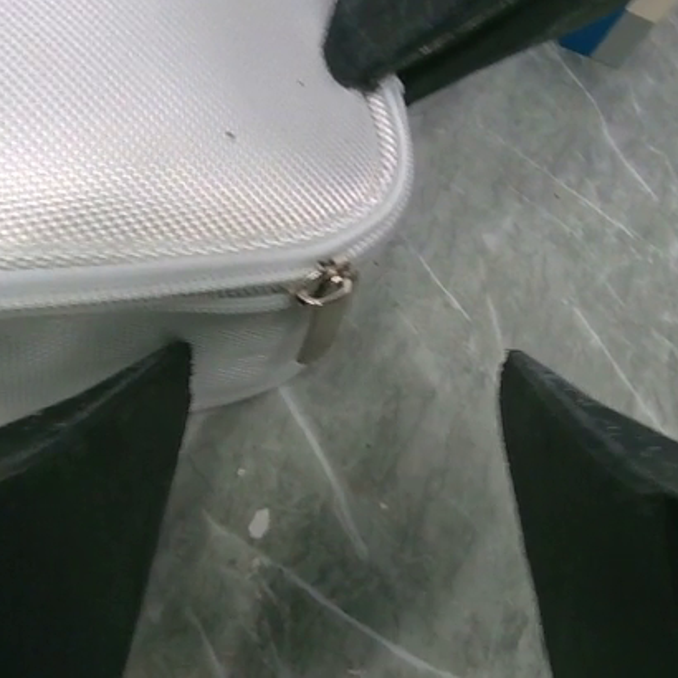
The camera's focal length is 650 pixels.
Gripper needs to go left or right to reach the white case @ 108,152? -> left
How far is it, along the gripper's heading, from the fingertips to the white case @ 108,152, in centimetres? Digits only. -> 1.1
